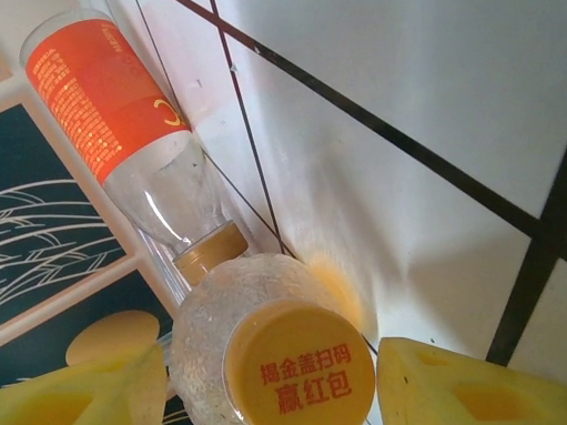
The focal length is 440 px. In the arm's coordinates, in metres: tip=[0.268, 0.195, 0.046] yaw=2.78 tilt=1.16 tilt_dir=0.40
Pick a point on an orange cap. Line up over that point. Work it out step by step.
Orange cap: at (299, 367)
Spot straight below the gripper: (270, 365)
Gap right in the picture ≈ 0.004 m
Gap up in the picture ≈ 0.005 m
Picture right, in the arm's axes = (cos(yaw), sin(yaw)) = (cos(2.78), sin(2.78)) = (-0.935, 0.354)
Picture up, in the arm's axes = (-sin(yaw), cos(yaw)) = (-0.354, -0.935)
Move = gap right × picture right + gap up × picture up = 0.004 × (-0.935, 0.354) + 0.005 × (-0.354, -0.935) = (-0.006, -0.003) m
Target = tip + move = (0.268, 0.195) + (-0.006, -0.003) = (0.262, 0.192) m
Length of the move = √((-0.006)² + (-0.003)²) = 0.007 m
Lined up already (within 0.02 m)? 0.007 < 0.02, so yes
